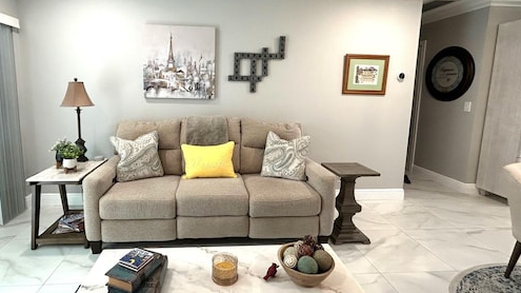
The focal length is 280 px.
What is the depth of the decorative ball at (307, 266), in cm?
127.2
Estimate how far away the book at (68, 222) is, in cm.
246.5
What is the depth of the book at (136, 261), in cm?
130.0
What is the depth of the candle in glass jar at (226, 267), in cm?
132.0
